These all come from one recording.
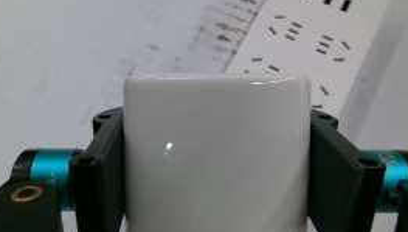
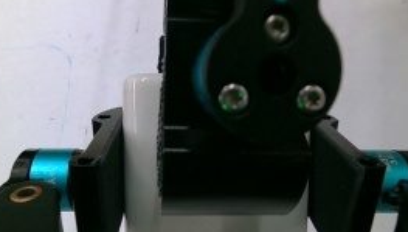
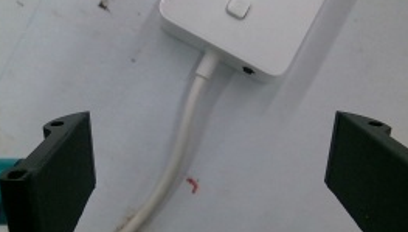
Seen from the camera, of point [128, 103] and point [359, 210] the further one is point [128, 103].
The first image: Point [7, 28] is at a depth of 303 mm.
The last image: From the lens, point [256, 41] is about 204 mm away.
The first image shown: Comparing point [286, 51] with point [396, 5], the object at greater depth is point [396, 5].
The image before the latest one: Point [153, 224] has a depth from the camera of 85 mm.
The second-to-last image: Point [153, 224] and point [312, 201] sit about 42 mm from each other.
